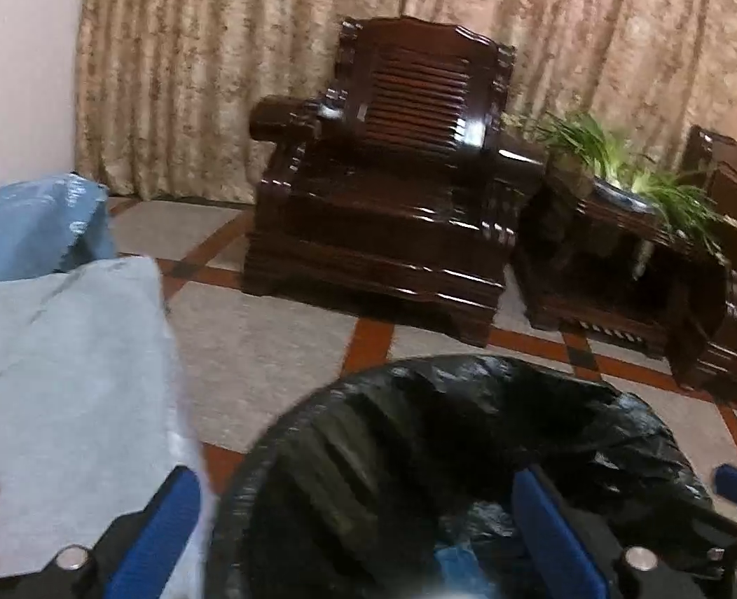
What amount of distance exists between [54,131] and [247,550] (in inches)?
102.39

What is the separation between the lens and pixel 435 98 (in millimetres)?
1583

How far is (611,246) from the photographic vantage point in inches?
70.97

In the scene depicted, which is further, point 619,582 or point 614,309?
point 614,309

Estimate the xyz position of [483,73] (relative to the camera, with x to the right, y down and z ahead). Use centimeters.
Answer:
(45.3, -91.6, 151.2)

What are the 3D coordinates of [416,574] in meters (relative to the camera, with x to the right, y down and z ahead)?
(0.042, 0.225, 0.303)

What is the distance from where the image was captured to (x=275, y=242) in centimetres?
128.4

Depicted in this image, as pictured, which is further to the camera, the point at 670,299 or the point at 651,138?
the point at 651,138

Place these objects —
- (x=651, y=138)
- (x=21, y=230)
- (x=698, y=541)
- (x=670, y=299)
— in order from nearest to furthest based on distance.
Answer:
1. (x=698, y=541)
2. (x=21, y=230)
3. (x=670, y=299)
4. (x=651, y=138)

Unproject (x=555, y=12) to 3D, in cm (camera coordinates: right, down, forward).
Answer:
(80.3, -128.2, 144.3)

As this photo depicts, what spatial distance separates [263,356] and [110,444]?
90.4 centimetres

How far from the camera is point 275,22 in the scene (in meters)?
1.699

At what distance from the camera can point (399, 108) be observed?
1614mm

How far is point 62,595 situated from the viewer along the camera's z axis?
0.048 meters

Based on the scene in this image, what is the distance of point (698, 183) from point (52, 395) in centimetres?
224.4

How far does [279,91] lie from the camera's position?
186.7 cm

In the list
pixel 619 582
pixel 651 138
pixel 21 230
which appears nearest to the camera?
pixel 619 582

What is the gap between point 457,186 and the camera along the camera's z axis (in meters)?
1.630

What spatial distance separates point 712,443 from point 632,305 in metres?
0.659

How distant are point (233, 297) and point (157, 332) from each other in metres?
1.050

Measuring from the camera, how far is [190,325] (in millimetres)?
1200

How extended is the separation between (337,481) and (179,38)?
2250mm

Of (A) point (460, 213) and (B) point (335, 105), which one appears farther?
(B) point (335, 105)
